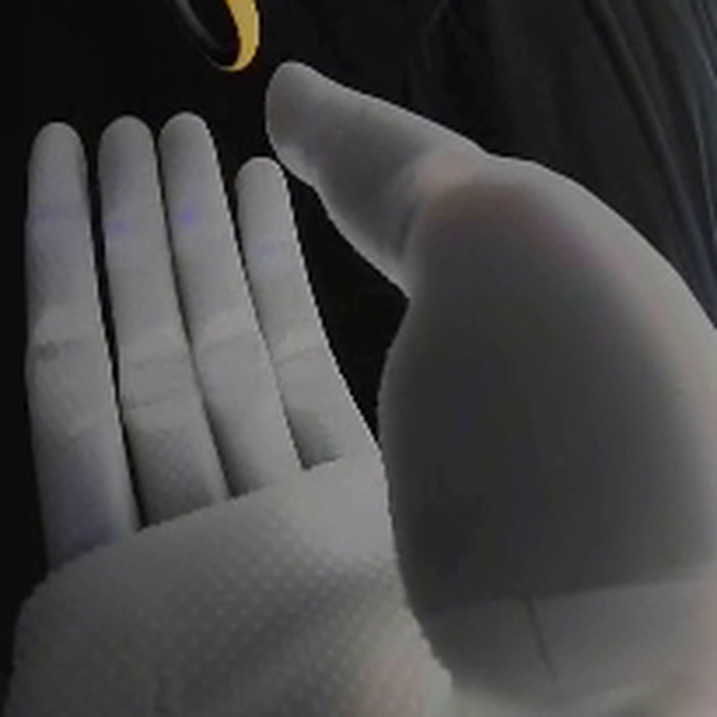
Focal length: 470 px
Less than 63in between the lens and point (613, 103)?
yes

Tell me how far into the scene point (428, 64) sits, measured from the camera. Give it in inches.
25.5in

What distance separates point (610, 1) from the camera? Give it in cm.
87.1cm

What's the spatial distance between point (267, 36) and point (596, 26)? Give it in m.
0.781m

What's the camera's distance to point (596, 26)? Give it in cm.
84.7cm

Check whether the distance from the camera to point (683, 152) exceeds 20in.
yes

